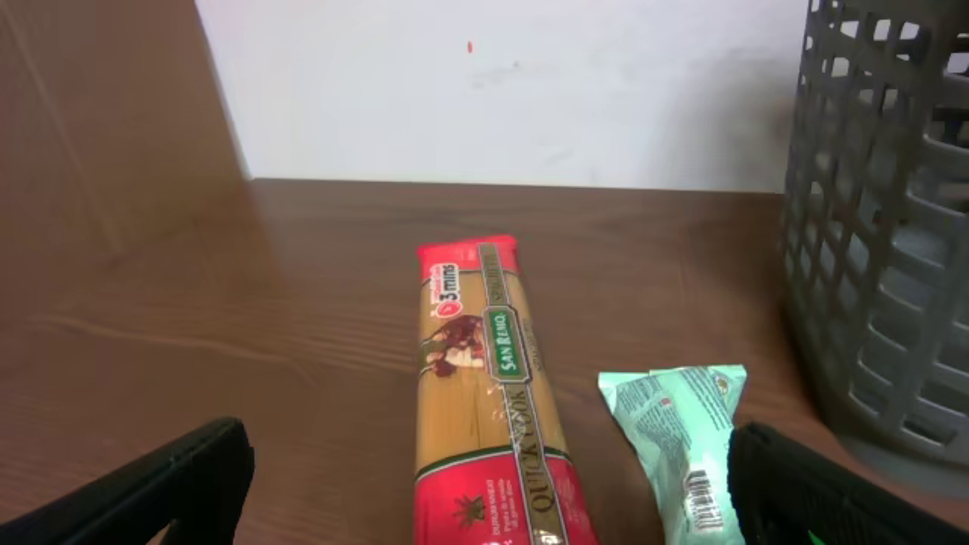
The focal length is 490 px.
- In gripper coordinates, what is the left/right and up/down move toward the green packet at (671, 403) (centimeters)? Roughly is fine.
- 10 cm right; 10 cm down
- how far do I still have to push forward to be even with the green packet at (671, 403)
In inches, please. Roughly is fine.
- 5 in
